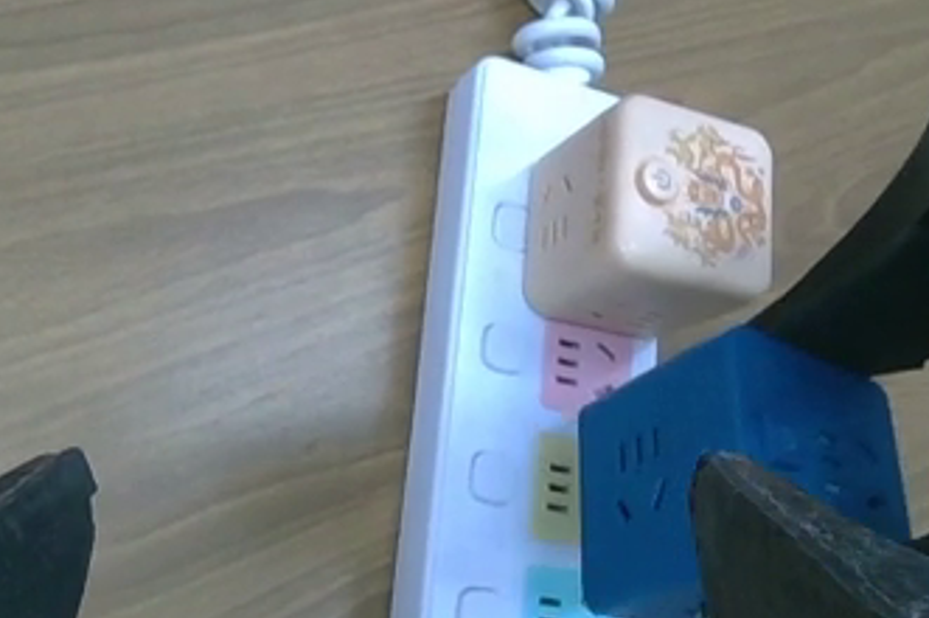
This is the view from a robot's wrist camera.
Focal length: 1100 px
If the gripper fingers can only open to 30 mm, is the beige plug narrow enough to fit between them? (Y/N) N
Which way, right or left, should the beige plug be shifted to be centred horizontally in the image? left
